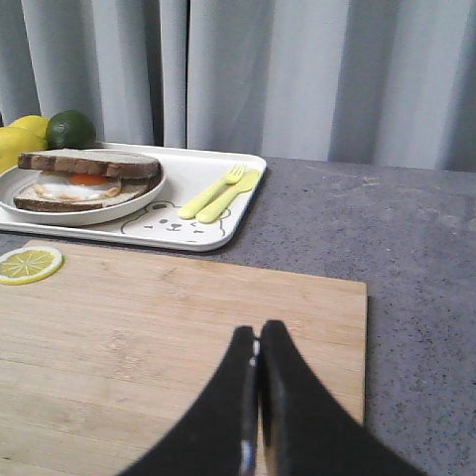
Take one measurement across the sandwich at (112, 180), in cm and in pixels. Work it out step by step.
True span ≈ 14.5 cm
Endpoints: (34, 180), (160, 180)
Span in the image = 160 − 34 = 126 px
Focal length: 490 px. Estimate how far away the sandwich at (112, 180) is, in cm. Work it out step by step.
Depth = focal length × true span / span in the image = 490 × 14.5 / 126 = 56.4 cm
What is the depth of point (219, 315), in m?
0.384
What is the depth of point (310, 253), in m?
0.501
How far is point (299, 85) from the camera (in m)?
0.727
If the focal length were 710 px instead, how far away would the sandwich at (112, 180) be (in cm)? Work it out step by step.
Depth = focal length × true span / span in the image = 710 × 14.5 / 126 = 81.7 cm
